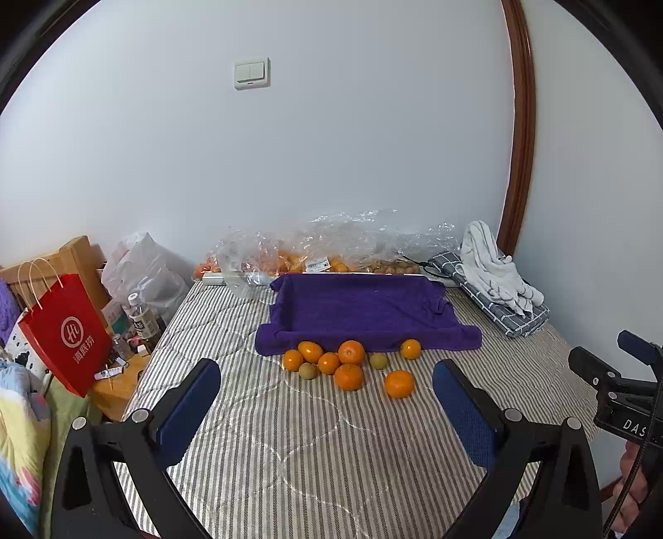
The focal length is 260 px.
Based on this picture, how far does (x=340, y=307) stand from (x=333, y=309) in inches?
0.65

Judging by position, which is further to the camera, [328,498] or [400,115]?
[400,115]

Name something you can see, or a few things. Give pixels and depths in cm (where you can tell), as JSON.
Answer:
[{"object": "red paper bag", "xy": [68, 336]}, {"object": "white grid", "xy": [514, 319], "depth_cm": 44.7}, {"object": "deep purple towel", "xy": [365, 311], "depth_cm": 50.5}, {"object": "bed cover", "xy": [289, 456], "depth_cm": 25.2}]

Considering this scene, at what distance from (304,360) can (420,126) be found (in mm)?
627

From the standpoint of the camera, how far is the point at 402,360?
39.8 cm

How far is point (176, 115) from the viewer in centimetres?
46.5

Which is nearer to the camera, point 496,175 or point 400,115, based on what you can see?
point 400,115

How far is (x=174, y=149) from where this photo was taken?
517mm

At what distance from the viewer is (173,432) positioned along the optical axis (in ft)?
0.204

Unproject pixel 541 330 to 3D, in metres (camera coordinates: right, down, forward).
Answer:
(0.516, 0.104, 0.448)

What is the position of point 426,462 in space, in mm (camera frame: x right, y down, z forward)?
(119, 210, 237)

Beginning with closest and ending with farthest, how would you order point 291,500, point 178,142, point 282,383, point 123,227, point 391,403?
point 291,500 < point 391,403 < point 282,383 < point 178,142 < point 123,227

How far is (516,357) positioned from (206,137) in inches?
33.96

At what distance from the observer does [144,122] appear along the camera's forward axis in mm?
451

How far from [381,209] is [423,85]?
38.3cm

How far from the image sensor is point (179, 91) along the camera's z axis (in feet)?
1.405

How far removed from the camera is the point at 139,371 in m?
0.523

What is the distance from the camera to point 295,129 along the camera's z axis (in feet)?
1.758
